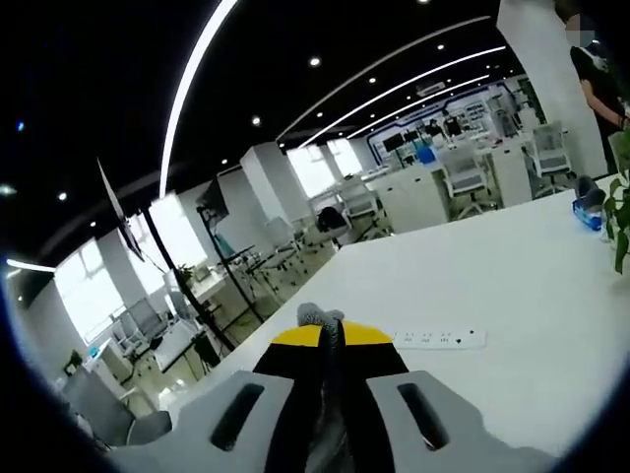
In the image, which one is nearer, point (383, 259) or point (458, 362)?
point (458, 362)

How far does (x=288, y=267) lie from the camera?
3612mm

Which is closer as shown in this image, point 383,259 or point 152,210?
point 383,259

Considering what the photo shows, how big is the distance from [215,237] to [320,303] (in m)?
1.43

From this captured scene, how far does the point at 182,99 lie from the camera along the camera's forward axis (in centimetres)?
150.9

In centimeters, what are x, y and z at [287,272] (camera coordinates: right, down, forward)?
(-68.1, 74.0, 359.0)

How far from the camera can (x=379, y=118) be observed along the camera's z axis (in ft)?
17.19

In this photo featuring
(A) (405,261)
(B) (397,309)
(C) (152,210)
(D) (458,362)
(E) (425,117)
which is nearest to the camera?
(D) (458,362)

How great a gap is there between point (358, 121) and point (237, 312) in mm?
5536

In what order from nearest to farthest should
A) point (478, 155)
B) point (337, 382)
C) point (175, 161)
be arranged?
1. point (337, 382)
2. point (478, 155)
3. point (175, 161)

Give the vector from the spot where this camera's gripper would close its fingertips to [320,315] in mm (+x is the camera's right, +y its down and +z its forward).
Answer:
(-15, -3, -8)

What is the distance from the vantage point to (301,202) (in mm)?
4721

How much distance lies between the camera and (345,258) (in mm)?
1022

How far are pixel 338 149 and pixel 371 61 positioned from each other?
9.570 ft

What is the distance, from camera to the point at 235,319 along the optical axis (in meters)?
2.83

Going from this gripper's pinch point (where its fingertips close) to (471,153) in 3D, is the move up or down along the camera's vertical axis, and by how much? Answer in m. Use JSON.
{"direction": "up", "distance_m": 0.960}

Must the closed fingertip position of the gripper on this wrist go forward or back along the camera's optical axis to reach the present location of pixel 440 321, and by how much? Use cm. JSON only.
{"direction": "forward", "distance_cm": 25.8}

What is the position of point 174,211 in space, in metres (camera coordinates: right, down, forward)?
(-3.443, -0.430, 3.813)

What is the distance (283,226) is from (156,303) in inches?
129.70

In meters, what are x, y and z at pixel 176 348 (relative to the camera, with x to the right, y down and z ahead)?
(-0.574, 0.452, 0.548)

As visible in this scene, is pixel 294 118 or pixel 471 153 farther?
pixel 294 118

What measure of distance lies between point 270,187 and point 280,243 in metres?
1.39

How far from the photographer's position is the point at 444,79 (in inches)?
158.73

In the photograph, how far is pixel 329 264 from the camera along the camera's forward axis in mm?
1037

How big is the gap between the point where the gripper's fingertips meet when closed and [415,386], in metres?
0.08

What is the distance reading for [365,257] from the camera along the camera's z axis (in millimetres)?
910

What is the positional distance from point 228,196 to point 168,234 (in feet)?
5.68
